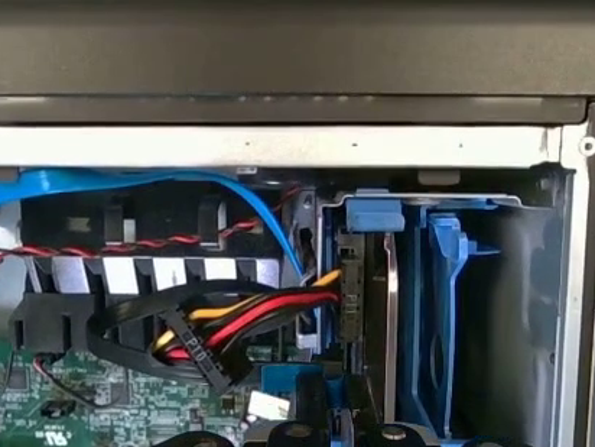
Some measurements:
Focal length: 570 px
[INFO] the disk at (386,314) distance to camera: 174 mm
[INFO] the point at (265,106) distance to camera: 150 mm
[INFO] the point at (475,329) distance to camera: 228 mm
